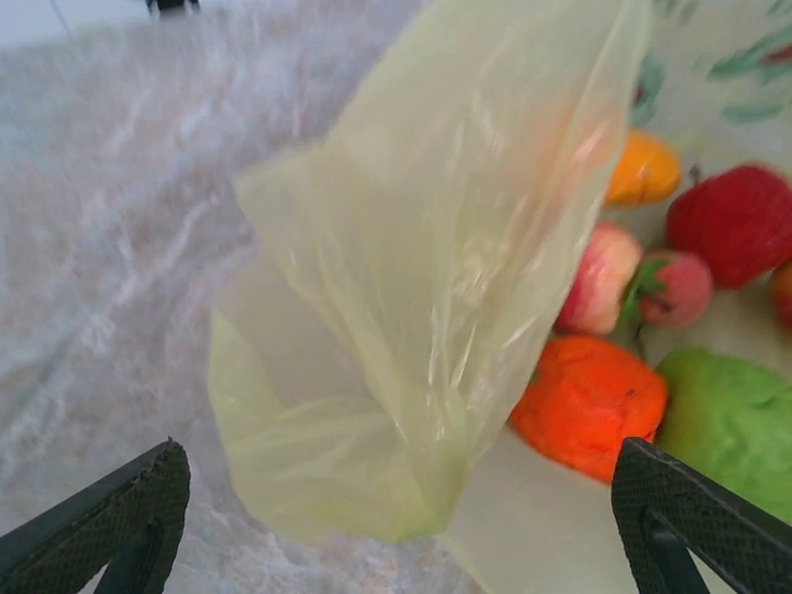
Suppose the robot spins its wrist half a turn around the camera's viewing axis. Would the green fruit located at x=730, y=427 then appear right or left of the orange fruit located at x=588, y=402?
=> Left.
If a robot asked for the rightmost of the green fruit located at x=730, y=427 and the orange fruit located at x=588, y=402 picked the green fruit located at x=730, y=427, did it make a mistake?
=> No.
